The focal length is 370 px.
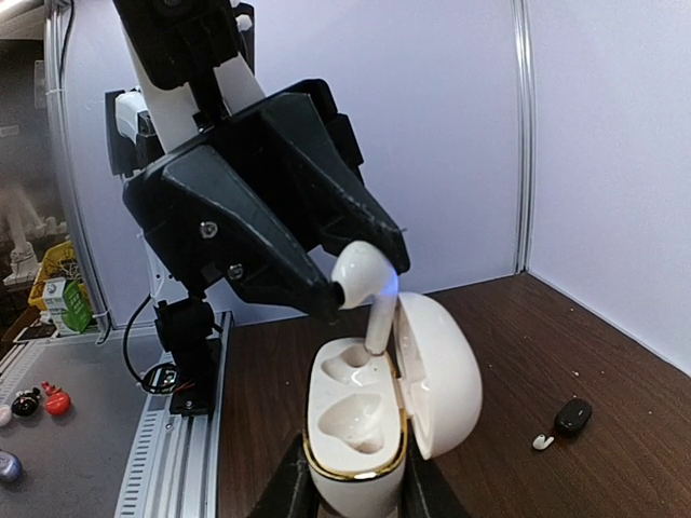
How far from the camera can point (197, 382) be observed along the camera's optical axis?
0.516 m

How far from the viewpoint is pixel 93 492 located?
30.9cm

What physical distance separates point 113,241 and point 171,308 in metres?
0.306

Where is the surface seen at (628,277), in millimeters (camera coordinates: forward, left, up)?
(552, -523, -40)

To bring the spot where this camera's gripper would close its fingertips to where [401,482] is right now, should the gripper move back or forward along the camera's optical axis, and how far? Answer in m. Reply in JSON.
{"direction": "back", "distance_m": 0.022}

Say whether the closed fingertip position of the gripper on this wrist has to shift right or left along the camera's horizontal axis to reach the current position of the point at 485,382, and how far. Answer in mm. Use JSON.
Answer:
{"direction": "right", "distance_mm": 196}

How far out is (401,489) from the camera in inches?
2.81

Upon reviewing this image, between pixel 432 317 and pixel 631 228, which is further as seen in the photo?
pixel 631 228

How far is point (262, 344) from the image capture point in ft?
2.090

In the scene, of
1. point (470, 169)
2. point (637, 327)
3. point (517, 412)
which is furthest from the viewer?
point (470, 169)

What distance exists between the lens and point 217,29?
3.99 inches

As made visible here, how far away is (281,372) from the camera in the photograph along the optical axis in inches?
22.01

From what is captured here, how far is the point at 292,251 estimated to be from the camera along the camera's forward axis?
0.091 m

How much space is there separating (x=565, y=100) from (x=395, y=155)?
396mm

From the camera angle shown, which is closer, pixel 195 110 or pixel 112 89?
pixel 195 110

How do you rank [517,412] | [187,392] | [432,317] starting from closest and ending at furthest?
[432,317]
[517,412]
[187,392]

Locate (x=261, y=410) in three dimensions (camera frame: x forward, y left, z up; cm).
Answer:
(47.5, 12.5, -21.6)

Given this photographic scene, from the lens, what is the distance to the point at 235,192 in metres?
0.104

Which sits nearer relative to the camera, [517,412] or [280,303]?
[280,303]

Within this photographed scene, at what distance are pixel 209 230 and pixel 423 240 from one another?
0.712m

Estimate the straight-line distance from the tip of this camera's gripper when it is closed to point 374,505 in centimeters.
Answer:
2.7

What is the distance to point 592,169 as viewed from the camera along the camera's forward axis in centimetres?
61.2

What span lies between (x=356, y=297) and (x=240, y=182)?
50mm

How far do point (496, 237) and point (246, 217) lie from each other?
0.851m

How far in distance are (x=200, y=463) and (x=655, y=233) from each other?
0.779m

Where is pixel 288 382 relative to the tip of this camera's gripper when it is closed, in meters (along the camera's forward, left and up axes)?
(0.443, 0.097, -0.138)

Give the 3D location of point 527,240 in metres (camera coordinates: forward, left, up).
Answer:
(0.859, -0.449, 0.042)
